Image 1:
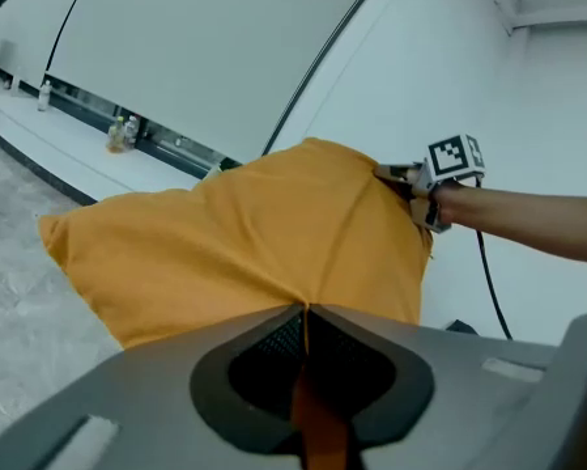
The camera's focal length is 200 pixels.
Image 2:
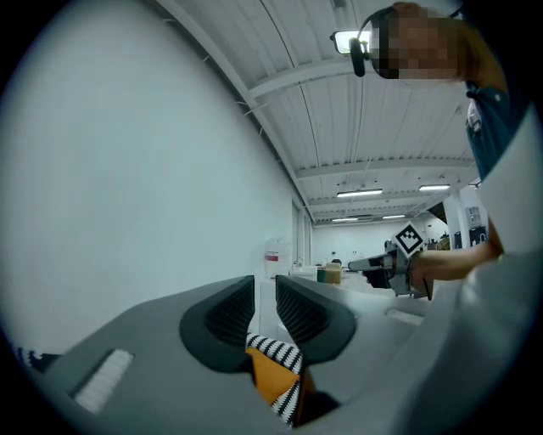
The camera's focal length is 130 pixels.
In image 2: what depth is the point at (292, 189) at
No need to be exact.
The point at (292, 189) lies at roughly 328 cm from the camera.
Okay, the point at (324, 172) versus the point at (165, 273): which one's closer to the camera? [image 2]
Of the point at (324, 172) and the point at (165, 273), the one in front from the camera's view is the point at (165, 273).
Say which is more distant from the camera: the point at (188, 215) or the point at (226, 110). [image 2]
From the camera's viewpoint, the farther of the point at (188, 215) and the point at (226, 110) is the point at (226, 110).
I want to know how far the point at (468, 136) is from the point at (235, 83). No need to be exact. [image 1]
Straight-line distance, the point at (468, 136) to the point at (235, 83): 105 cm.
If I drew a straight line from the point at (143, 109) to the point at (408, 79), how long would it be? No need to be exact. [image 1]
The direct distance between the point at (143, 109) and the point at (408, 79) works out to 146 cm.
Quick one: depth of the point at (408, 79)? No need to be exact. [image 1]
The camera sees the point at (408, 79) at a depth of 74 cm.
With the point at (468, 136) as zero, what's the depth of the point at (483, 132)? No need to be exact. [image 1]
The depth of the point at (483, 132) exceeds that of the point at (468, 136) by 63 cm.
